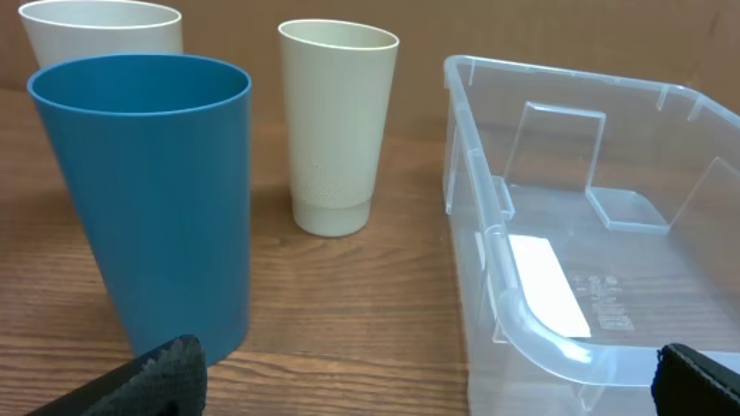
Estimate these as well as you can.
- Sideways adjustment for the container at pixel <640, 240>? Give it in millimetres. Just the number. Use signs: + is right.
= +207
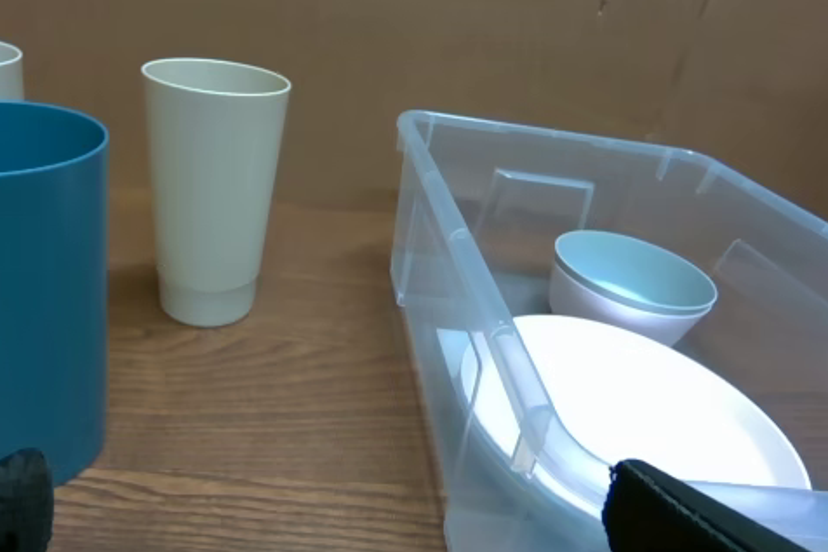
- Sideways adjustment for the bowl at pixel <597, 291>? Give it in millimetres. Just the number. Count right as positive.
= +189
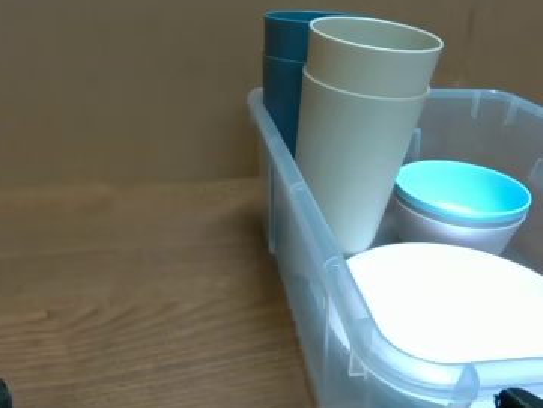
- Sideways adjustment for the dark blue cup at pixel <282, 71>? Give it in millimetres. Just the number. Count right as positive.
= +21
